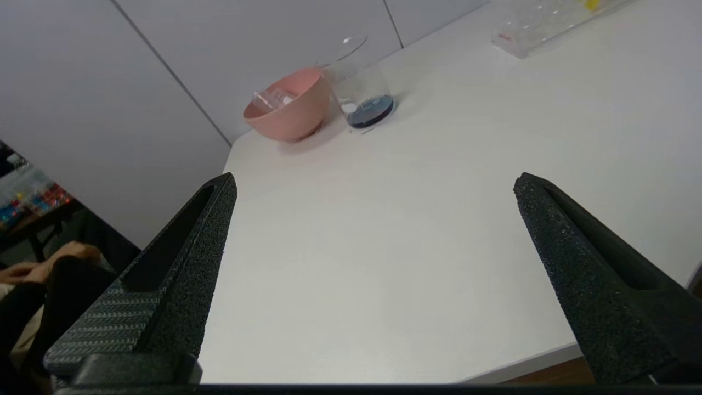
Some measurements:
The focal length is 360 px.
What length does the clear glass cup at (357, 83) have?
About 12.7 centimetres

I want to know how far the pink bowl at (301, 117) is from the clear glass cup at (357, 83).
About 11.3 centimetres

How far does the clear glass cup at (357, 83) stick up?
About 10.2 centimetres

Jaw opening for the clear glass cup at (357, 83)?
About 6.9 centimetres

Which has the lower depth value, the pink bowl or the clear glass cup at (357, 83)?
The clear glass cup

